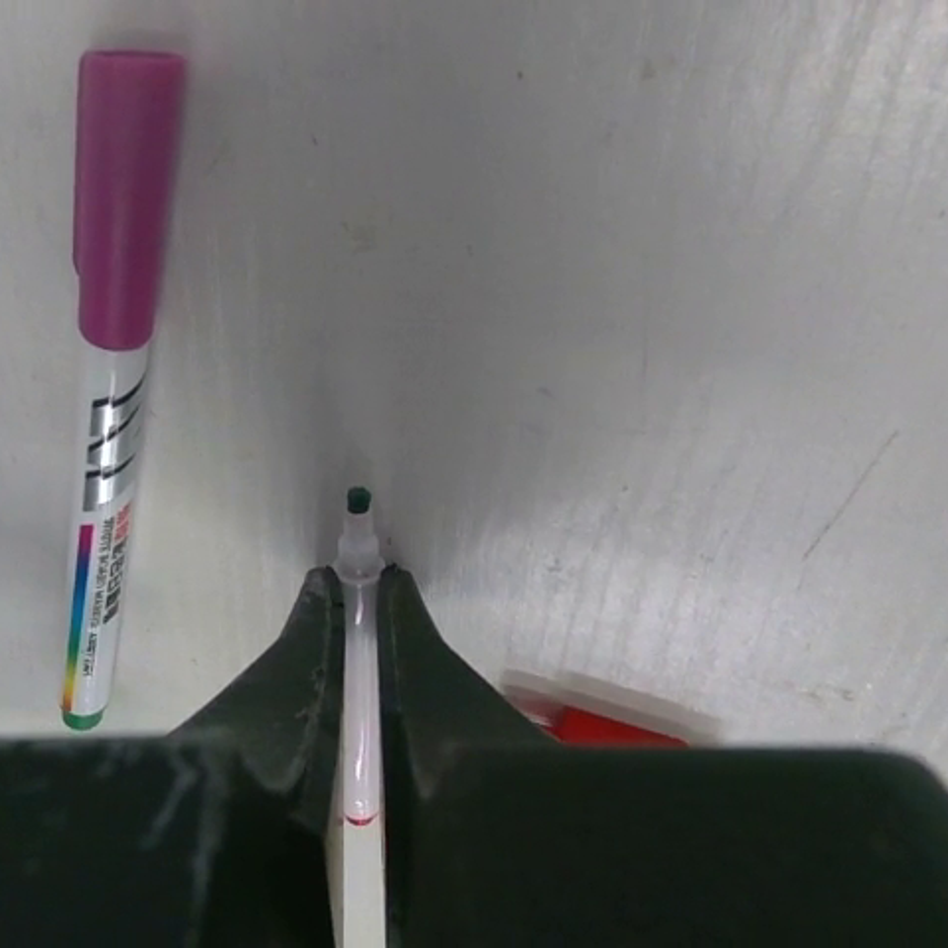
Looking at the magenta cap, how wide is it?
=> Something like 13 millimeters.
Tell me the actual length of the magenta cap.
=> Approximately 40 millimeters.
